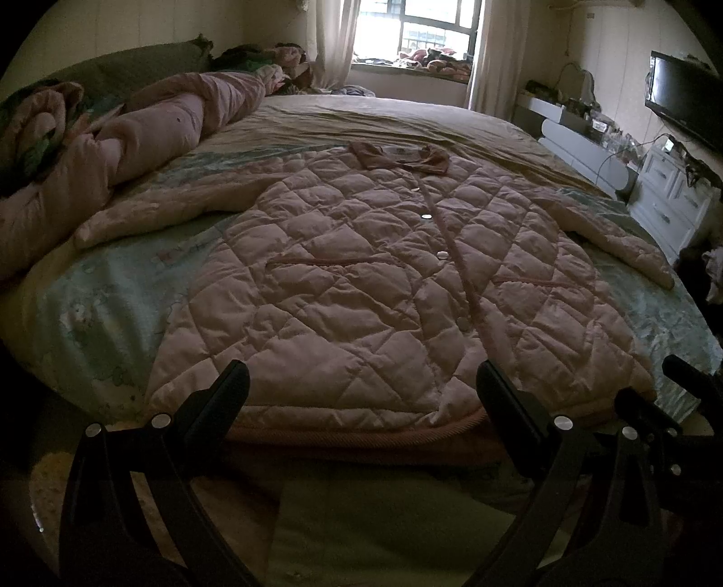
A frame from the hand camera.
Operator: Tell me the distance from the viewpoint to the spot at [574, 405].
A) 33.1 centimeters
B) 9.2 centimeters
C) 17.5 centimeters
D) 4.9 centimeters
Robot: C
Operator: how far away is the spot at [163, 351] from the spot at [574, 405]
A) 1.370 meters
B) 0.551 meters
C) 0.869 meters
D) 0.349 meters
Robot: D
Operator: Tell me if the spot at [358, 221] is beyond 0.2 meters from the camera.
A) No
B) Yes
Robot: B
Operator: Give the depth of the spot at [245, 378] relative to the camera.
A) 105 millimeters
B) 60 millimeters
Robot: A
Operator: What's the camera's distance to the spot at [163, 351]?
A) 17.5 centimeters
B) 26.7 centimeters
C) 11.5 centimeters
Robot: A
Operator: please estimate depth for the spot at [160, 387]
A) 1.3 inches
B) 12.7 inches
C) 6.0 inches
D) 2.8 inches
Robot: C
